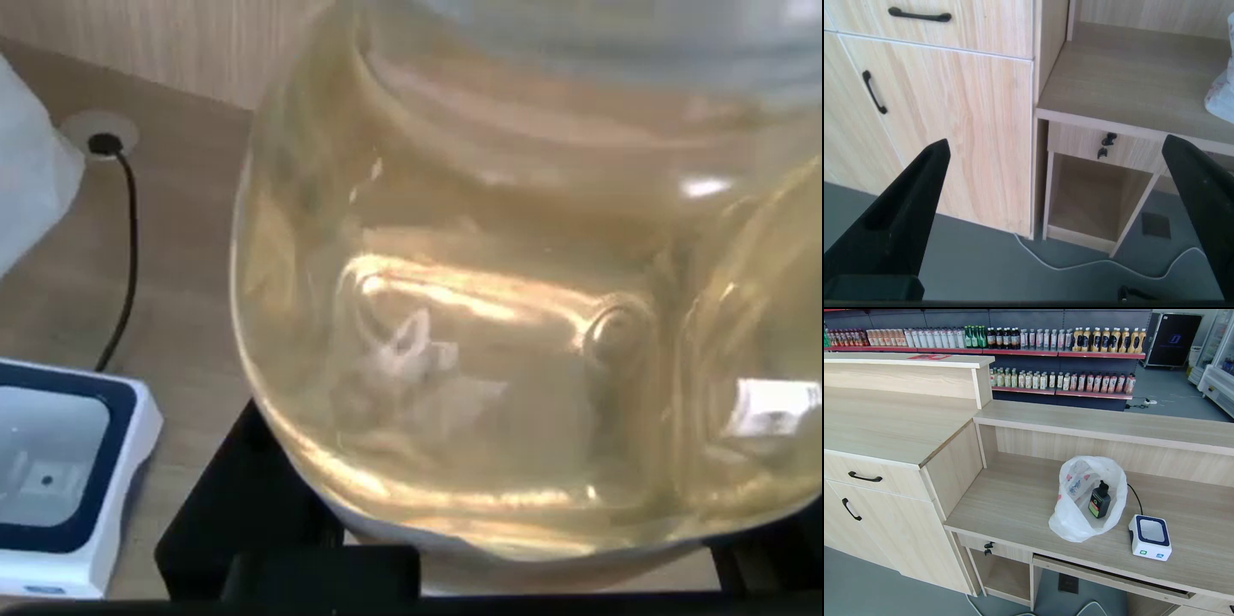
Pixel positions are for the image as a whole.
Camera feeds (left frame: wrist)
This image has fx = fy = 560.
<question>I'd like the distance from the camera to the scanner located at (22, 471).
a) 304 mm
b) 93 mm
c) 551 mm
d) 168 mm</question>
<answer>a)</answer>
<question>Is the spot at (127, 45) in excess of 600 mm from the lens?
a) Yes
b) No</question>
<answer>b)</answer>
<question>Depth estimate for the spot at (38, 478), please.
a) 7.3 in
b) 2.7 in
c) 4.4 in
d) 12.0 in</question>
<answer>d)</answer>
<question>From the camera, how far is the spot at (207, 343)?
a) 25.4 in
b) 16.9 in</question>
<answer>b)</answer>
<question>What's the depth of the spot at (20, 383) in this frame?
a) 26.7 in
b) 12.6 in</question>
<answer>b)</answer>
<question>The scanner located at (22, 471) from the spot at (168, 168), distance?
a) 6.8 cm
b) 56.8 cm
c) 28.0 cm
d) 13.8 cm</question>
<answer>c)</answer>
